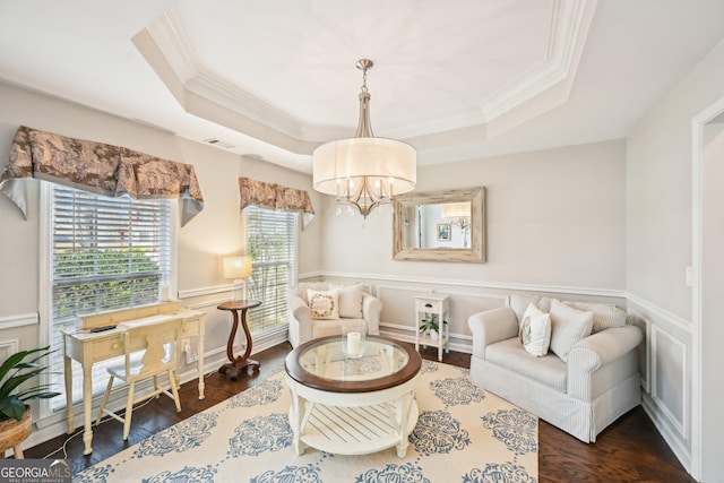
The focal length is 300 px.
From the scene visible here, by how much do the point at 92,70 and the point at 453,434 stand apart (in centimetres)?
352

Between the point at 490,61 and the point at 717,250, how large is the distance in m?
1.91

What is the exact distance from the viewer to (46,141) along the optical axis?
2162mm

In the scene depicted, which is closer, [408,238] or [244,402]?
[244,402]

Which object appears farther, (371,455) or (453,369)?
(453,369)

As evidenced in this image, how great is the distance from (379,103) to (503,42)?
4.12 feet

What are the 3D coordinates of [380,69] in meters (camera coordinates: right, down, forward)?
(0.15, -1.40, 2.47)

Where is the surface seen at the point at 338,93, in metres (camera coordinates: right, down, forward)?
(-0.22, -1.39, 2.86)

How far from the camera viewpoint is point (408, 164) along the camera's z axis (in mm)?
2195

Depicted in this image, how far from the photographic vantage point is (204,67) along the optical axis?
2.45 m

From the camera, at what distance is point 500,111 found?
3.10m

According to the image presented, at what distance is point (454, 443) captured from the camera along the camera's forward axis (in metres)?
2.17

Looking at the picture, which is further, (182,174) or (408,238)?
(408,238)

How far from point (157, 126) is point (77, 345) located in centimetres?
195

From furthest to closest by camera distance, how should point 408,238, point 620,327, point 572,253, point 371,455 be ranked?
point 408,238 → point 572,253 → point 620,327 → point 371,455

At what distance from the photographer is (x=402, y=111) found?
3.30 m

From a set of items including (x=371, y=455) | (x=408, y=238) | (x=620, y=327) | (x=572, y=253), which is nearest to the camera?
(x=371, y=455)

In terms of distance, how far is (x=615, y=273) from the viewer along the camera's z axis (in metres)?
3.13

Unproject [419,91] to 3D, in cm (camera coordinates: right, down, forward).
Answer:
(53, -141, 284)

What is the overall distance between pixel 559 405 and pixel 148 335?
322 cm

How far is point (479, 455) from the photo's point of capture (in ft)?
6.76

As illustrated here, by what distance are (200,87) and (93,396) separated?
2.73 metres

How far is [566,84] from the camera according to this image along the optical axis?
94.7 inches
